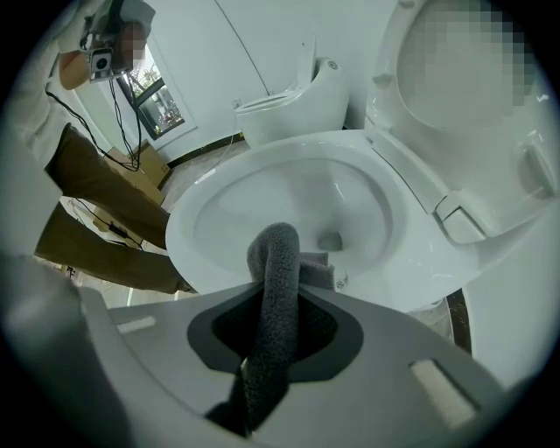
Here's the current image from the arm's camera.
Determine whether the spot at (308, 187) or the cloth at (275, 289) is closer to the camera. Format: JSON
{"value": "cloth at (275, 289)"}

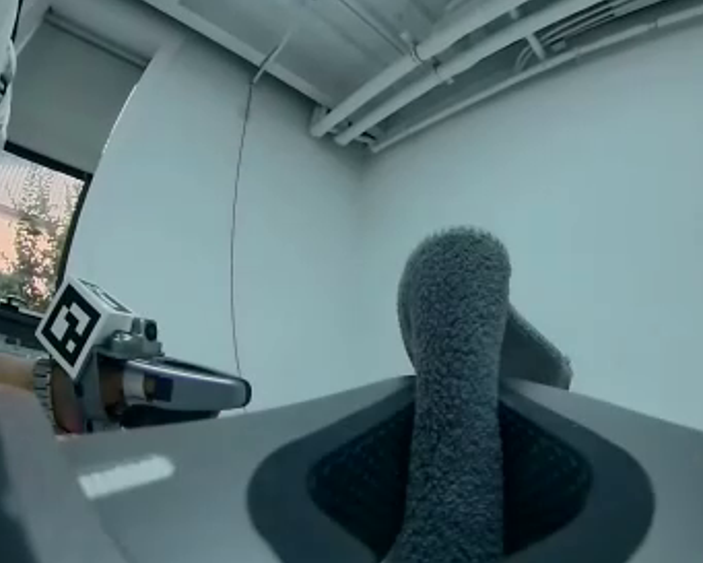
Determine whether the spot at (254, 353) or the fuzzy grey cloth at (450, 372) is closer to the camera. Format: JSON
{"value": "fuzzy grey cloth at (450, 372)"}

